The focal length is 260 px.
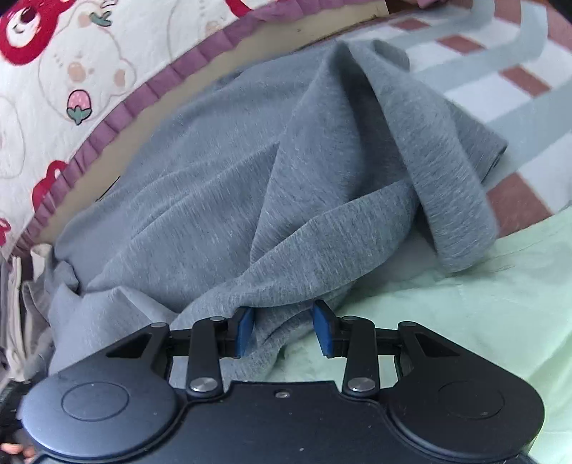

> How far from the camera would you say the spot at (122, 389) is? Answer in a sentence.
From where the picture was taken, the spot at (122, 389) is about 48 mm away.
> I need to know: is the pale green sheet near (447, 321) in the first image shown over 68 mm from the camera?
Yes.
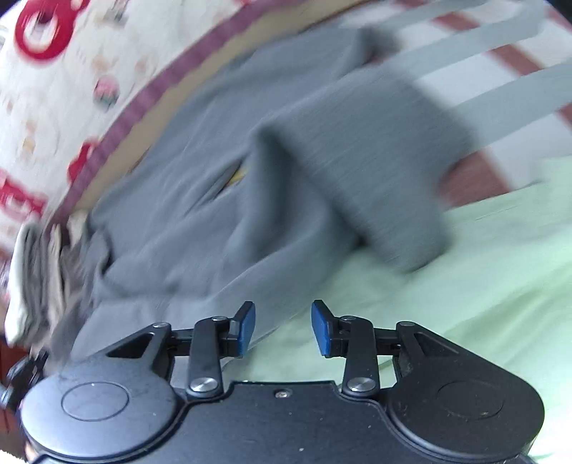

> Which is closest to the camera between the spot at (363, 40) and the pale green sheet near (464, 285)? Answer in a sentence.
For the spot at (363, 40) versus the pale green sheet near (464, 285), closer to the camera is the pale green sheet near (464, 285).
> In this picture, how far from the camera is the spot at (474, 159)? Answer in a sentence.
The estimated depth of the spot at (474, 159) from the camera is 204 mm.
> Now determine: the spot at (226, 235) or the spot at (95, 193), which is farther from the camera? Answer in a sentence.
Of the two, the spot at (226, 235) and the spot at (95, 193), the farther is the spot at (95, 193).
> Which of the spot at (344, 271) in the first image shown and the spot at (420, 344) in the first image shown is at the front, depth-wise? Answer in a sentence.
Between the spot at (420, 344) in the first image shown and the spot at (344, 271) in the first image shown, the nearer to the camera turns out to be the spot at (420, 344) in the first image shown.
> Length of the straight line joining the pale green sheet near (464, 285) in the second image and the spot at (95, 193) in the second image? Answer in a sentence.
The direct distance between the pale green sheet near (464, 285) in the second image and the spot at (95, 193) in the second image works out to 817 mm.
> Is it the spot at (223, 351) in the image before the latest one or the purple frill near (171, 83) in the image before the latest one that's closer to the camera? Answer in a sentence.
Of the spot at (223, 351) in the image before the latest one and the purple frill near (171, 83) in the image before the latest one, the one in front from the camera's view is the spot at (223, 351) in the image before the latest one.
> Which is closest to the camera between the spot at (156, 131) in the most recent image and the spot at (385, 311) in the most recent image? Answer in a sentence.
Of the spot at (156, 131) in the most recent image and the spot at (385, 311) in the most recent image, the shallower in depth is the spot at (385, 311) in the most recent image.
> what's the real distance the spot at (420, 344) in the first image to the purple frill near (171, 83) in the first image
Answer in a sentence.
The purple frill near (171, 83) in the first image lies at a distance from the spot at (420, 344) in the first image of about 508 mm.
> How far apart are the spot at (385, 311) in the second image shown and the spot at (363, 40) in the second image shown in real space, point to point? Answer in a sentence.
The real-world distance between the spot at (385, 311) in the second image shown and the spot at (363, 40) in the second image shown is approximately 393 mm.
